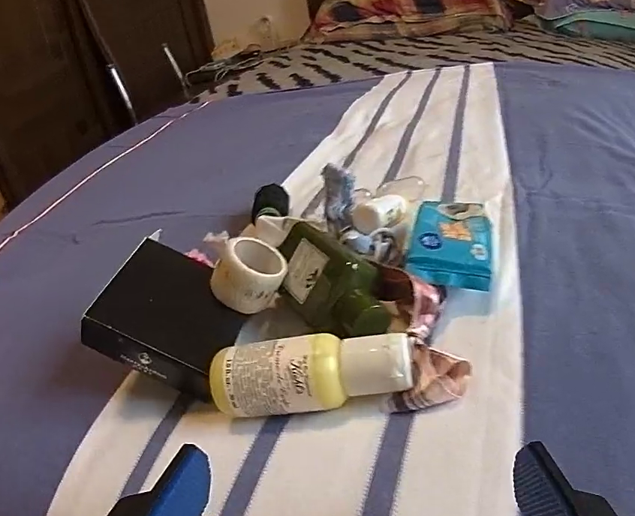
What distance is the blue tissue pack @ (453,244) from the camera at?
Looks like 221 mm.
How far does the white tape roll @ (251,274) lie from the point of view of this shot?
Its depth is about 220 mm.
Range to the green bottle @ (333,282)?
Roughly 216 mm from the viewpoint.
Note to self: check how much farther the black box @ (164,323) is from the camera than the yellow lotion bottle @ (311,373).
Estimated 36 mm.
The small black bottle @ (271,201) or the spot at pixel (452,16), which one's closer?
The small black bottle @ (271,201), by the look of it.
Depth comparison between the spot at pixel (27,385) and the spot at pixel (367,266): which is farther?
Farther: the spot at pixel (27,385)
How long would a straight line from the small black bottle @ (271,201) to the yellow lotion bottle @ (311,373) be?
approx 194 mm
Could you check if the spot at pixel (295,244) is closer to the camera than 130 mm?
Nope
